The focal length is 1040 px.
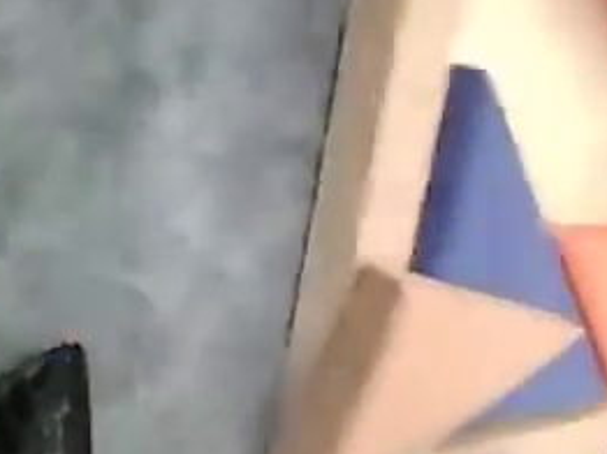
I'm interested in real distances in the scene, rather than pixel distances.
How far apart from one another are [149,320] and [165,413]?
0.044 feet

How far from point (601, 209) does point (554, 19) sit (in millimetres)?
35

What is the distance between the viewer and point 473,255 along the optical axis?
0.139 meters

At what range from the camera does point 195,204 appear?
122 millimetres

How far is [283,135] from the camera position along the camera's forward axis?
0.417ft

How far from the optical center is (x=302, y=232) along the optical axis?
0.439 ft

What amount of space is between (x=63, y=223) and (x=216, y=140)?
0.021 meters

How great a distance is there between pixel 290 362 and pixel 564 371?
0.159 feet

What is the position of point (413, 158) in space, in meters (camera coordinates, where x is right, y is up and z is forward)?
(0.013, 0.008, 0.130)

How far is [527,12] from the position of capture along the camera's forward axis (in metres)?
0.144

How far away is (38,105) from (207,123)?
0.022 m

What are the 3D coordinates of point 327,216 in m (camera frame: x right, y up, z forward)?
(0.003, 0.001, 0.130)

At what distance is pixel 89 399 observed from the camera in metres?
0.118

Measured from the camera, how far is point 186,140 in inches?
4.65

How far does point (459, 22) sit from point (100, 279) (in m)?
0.057

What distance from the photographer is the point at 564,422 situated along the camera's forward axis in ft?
0.559

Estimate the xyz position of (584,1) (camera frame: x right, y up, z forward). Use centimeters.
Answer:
(3.8, 3.1, 15.0)

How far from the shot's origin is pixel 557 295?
0.154 metres
